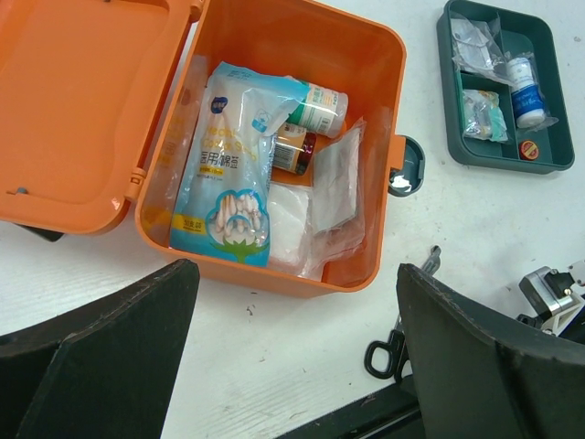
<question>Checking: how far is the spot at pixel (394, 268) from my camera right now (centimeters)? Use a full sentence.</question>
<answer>Looking through the camera, the spot at pixel (394, 268) is about 39.6 cm away.</answer>
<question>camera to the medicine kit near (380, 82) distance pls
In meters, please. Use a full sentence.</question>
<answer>The range from the camera to the medicine kit near (380, 82) is 0.338 m.</answer>
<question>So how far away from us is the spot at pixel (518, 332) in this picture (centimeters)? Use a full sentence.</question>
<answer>The distance between the lens and the spot at pixel (518, 332) is 7.9 cm.</answer>
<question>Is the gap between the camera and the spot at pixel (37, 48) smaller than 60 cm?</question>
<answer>yes</answer>
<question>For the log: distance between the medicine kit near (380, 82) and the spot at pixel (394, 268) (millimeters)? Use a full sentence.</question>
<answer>Going straight from the medicine kit near (380, 82) to the spot at pixel (394, 268) covers 179 mm.</answer>
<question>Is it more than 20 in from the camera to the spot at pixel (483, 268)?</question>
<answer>no</answer>
